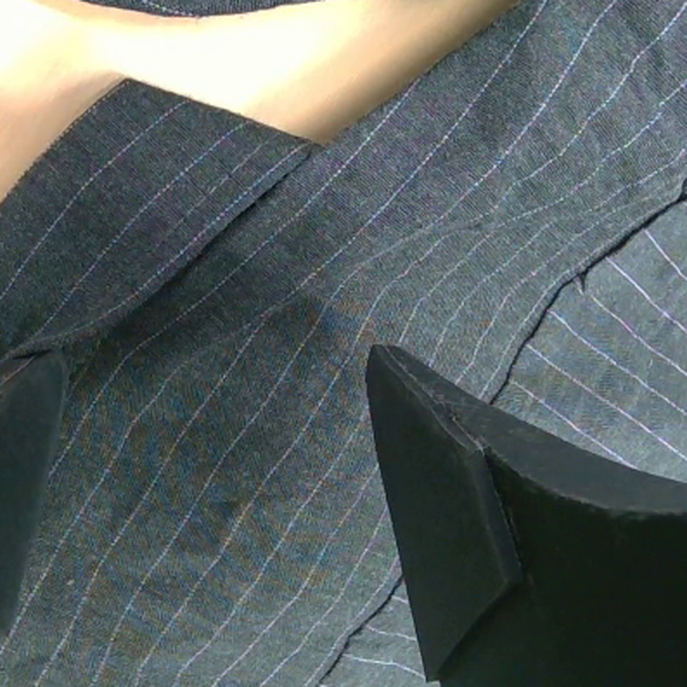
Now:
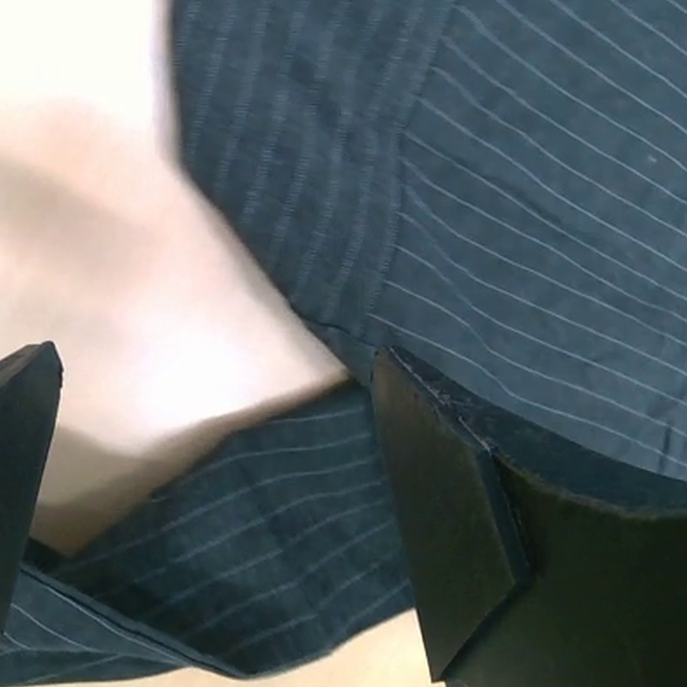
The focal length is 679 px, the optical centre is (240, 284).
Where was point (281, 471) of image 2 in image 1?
out of view
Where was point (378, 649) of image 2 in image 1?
out of view
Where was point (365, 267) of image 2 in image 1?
out of view
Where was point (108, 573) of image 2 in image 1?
out of view
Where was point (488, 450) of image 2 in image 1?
on the gripper
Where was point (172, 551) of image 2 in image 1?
out of view
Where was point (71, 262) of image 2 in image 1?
out of view
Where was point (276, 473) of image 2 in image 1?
out of view
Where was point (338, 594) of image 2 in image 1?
out of view
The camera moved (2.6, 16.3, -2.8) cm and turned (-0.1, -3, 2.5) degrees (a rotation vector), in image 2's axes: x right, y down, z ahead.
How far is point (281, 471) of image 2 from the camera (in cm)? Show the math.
Match in image 1: out of view, so can't triangulate
Depth by eye ≈ 24.8 cm
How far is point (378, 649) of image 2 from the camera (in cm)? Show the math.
Match in image 1: out of view, so can't triangulate
Depth by eye ≈ 29.9 cm
